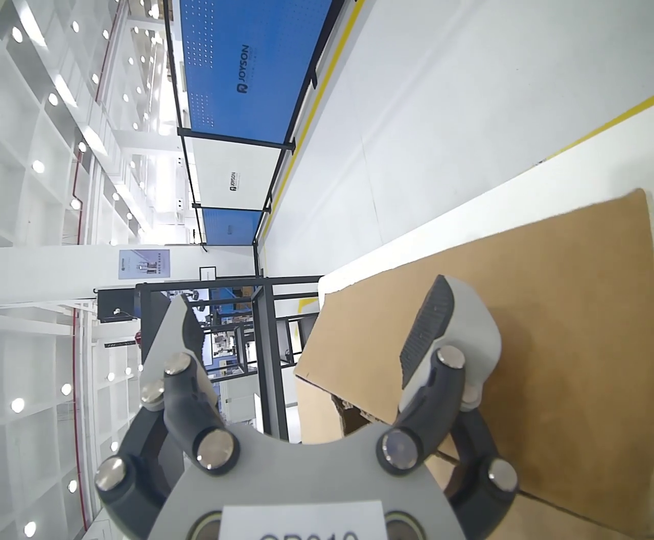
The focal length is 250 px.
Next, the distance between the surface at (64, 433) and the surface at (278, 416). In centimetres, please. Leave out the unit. 549.8
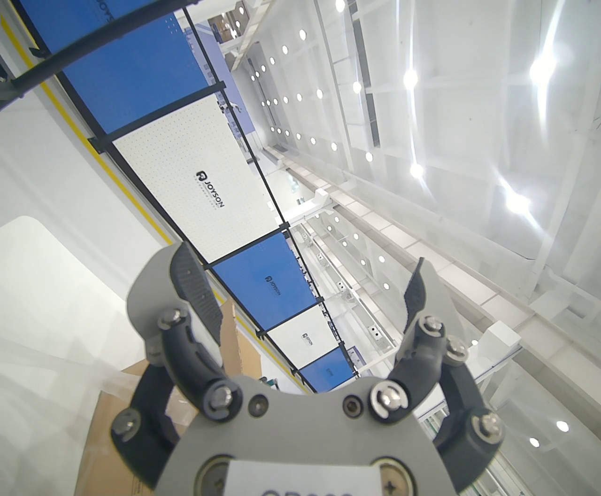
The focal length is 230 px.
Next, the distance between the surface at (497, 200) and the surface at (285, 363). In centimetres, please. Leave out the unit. 571.9
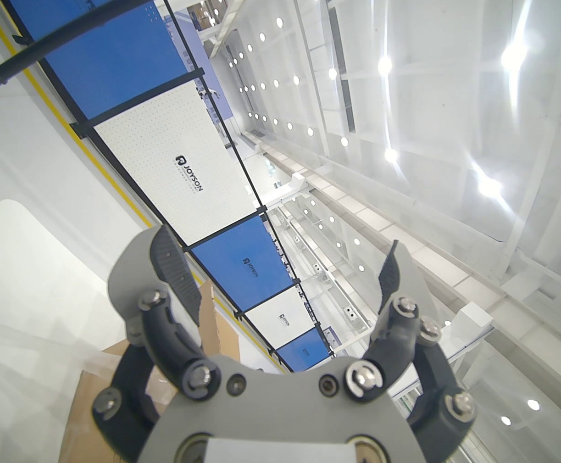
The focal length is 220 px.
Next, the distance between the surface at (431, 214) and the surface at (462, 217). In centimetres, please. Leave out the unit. 71.1
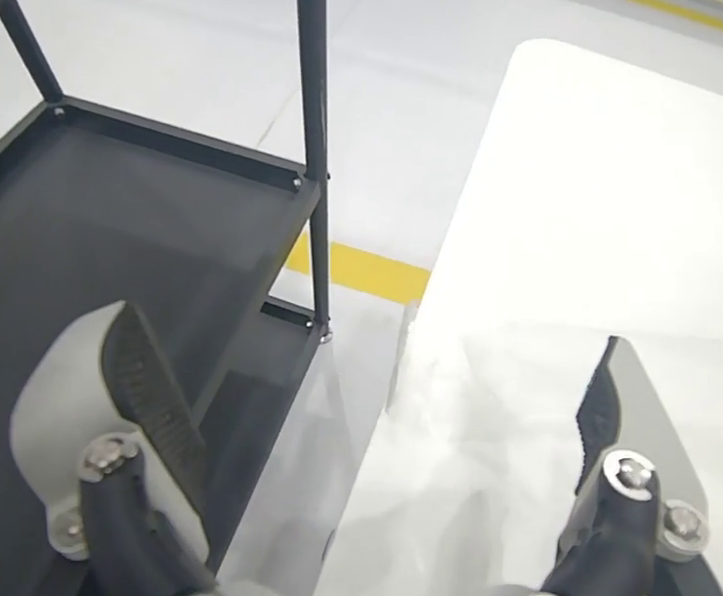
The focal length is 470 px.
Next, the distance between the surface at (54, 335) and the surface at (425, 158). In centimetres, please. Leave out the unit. 96.5
